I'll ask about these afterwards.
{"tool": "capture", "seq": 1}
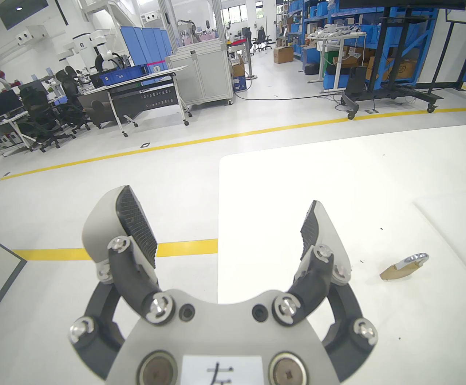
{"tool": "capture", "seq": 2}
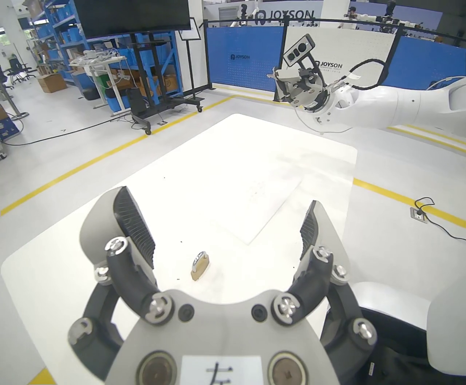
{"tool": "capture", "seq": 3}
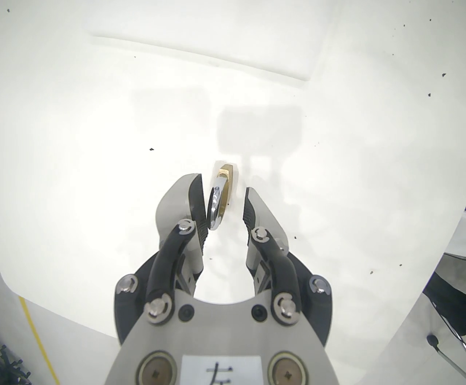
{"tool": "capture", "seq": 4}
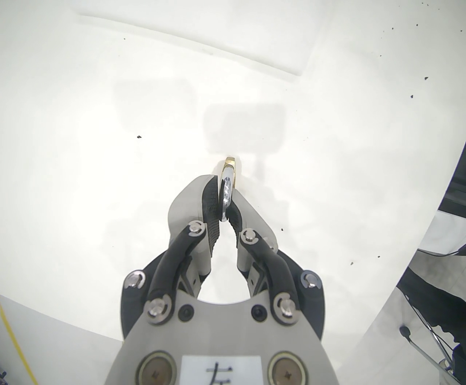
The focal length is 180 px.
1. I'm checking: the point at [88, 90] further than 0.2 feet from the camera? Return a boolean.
True
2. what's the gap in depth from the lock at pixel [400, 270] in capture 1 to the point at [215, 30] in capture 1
Close to 8 feet.
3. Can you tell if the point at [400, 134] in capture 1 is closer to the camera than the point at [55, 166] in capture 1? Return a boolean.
True
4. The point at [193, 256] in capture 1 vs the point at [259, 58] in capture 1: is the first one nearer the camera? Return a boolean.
True
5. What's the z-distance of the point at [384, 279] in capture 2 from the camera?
It's roughly 3 feet from the lens.
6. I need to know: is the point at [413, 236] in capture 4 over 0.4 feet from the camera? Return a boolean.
True
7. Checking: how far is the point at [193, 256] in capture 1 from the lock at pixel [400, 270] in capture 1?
That's roughly 3 feet.
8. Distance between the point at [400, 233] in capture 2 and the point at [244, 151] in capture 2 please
Roughly 4 feet in a straight line.
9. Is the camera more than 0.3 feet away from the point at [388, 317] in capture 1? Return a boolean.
True
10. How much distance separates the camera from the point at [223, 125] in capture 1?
The camera is 8 feet from the point at [223, 125] in capture 1.
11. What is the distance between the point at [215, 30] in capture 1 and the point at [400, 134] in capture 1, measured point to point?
Roughly 10 feet.
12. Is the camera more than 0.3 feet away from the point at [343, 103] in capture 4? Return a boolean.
True
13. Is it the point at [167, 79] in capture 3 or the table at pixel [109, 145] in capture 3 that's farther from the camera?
The table at pixel [109, 145] in capture 3 is further away.
